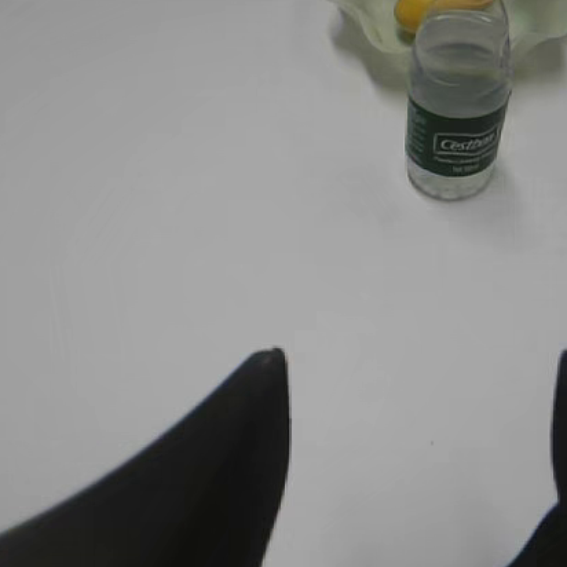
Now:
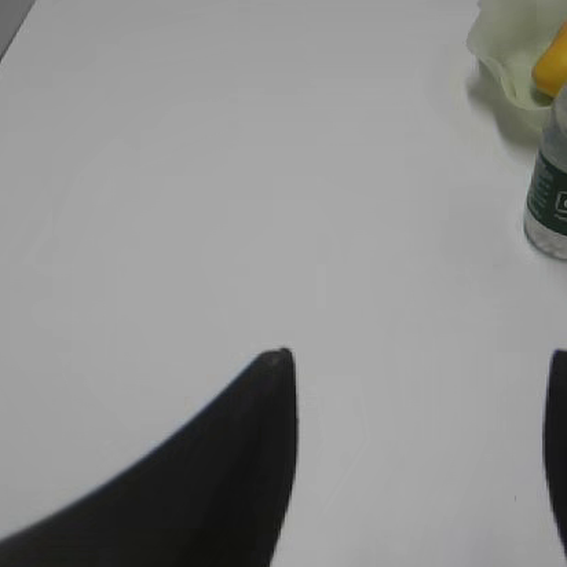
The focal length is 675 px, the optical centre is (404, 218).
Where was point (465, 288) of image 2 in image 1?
[358, 246]
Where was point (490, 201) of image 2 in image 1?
[371, 153]
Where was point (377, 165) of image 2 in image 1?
[248, 133]
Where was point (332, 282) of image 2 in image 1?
[218, 265]
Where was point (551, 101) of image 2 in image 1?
[412, 42]
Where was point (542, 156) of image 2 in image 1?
[412, 100]
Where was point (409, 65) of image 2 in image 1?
[266, 21]
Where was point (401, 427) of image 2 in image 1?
[312, 399]
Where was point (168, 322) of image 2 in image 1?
[43, 340]
